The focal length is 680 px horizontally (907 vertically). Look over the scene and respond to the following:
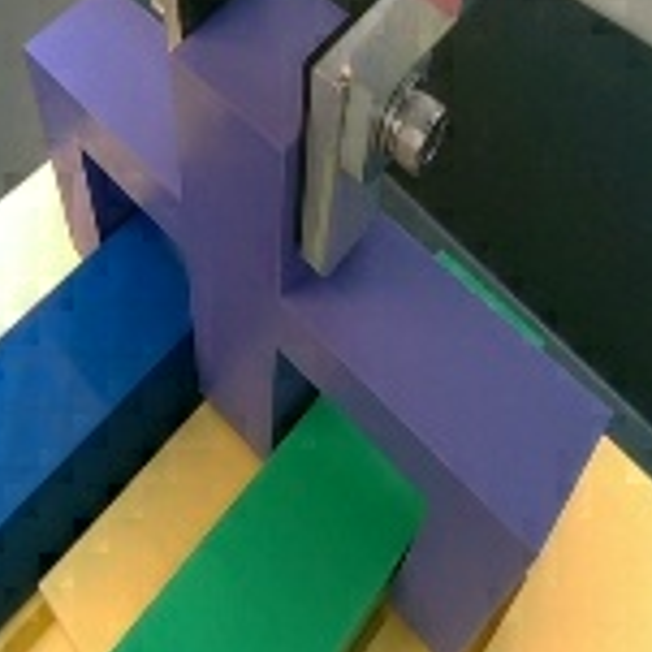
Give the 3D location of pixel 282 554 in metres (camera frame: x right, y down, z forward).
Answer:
(-0.011, 0.042, 0.165)

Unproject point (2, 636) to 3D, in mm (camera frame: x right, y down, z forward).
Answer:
(-92, 67, 182)

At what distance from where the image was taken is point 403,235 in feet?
0.52

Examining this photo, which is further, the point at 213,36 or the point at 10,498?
the point at 10,498

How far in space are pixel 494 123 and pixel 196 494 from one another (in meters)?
0.18

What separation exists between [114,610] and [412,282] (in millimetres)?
104

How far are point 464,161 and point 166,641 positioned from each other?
0.21 m

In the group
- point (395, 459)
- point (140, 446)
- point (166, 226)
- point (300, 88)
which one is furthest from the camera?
point (140, 446)

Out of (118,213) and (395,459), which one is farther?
(118,213)

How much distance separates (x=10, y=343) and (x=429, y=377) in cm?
11.4

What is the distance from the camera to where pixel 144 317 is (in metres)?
0.19

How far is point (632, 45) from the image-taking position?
249 mm

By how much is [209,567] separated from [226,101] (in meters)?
0.08

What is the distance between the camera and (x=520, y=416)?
14.1cm

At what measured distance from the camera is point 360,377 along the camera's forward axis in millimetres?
141

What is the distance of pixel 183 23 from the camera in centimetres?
12.9

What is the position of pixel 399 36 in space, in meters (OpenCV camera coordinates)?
(0.012, -0.036, 0.114)

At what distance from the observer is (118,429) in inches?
7.19

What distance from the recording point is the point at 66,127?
0.18 metres

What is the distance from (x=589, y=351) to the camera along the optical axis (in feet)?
0.98

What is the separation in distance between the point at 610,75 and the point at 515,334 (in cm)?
14.3

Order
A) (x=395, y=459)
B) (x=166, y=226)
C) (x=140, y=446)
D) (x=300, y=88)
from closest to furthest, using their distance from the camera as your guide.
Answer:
(x=300, y=88)
(x=395, y=459)
(x=166, y=226)
(x=140, y=446)

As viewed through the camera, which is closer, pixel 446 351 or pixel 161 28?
pixel 446 351
